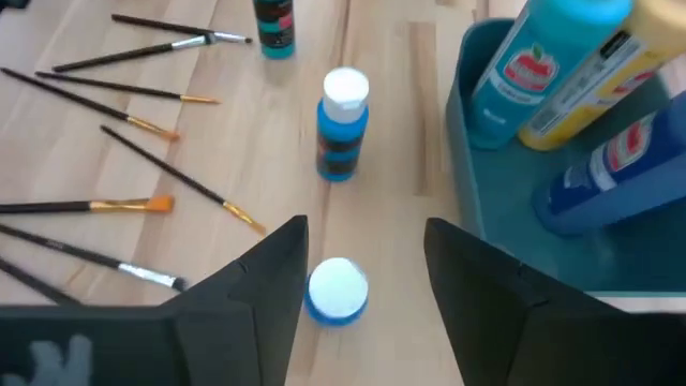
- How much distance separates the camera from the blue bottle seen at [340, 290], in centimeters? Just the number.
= 15.5
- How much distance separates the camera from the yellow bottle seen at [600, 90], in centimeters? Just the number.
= 23.3
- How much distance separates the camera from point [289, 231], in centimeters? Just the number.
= 9.4
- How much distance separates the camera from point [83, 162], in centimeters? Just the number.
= 27.9
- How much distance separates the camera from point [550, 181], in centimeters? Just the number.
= 27.1
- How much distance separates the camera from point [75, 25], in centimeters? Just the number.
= 33.4
